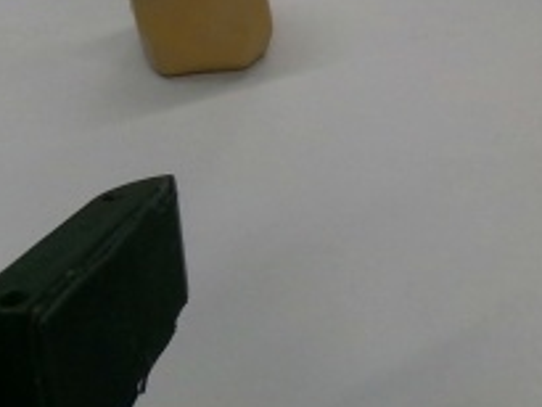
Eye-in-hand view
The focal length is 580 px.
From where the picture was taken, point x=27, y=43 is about 33 cm away.
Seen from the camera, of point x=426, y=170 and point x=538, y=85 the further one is point x=538, y=85.
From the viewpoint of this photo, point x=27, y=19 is 35 cm away.
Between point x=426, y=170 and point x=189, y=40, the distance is 13 cm.
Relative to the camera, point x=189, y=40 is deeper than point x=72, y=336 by 21 cm.
